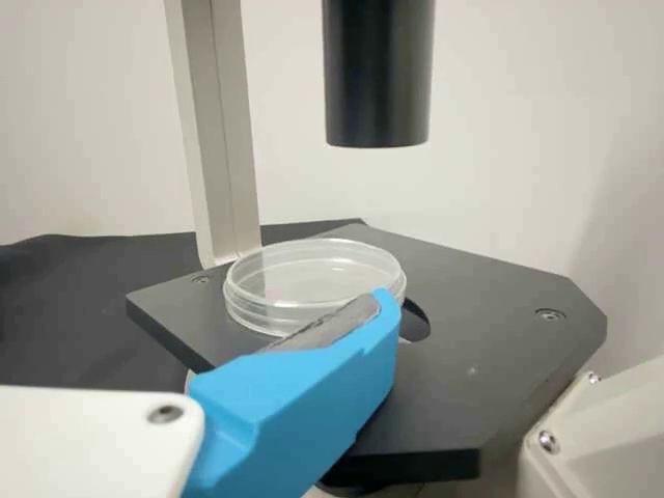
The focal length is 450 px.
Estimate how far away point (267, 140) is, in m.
0.861
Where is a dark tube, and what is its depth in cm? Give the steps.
Position in the image: (377, 73)
Edge pixels: (324, 74), (431, 74)
Size in pixels = 431 - 324 = 107 px
Real size: about 4.3 cm
Depth = focal length * real size / size in pixels = 450 * 4.3 / 107 = 18.1 cm
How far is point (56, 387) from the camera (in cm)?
45.4
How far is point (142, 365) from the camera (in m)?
0.480
